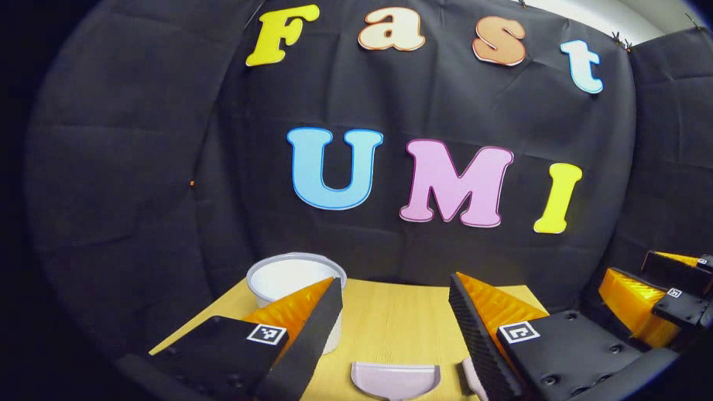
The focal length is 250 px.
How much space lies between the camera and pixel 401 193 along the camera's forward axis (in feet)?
1.929

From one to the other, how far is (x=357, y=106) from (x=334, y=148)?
0.424 feet

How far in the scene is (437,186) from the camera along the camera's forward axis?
21.91 inches

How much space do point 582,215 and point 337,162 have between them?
0.692 meters

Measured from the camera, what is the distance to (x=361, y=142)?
22.15 inches

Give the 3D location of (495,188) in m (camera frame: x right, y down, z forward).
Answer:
(0.325, -0.028, 0.518)

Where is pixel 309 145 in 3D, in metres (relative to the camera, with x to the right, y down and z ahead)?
(-0.121, -0.154, 0.598)

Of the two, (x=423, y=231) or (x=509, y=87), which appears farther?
(x=423, y=231)

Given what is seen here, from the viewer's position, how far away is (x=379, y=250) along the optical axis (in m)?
0.662

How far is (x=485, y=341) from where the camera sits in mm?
64

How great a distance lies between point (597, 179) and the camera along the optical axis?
1.379ft

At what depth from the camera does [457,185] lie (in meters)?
0.544

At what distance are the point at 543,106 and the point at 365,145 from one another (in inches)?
17.99

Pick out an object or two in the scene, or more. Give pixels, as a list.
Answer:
- pale pink dustpan (395,378)

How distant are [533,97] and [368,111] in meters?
0.411

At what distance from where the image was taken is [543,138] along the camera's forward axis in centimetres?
45.0
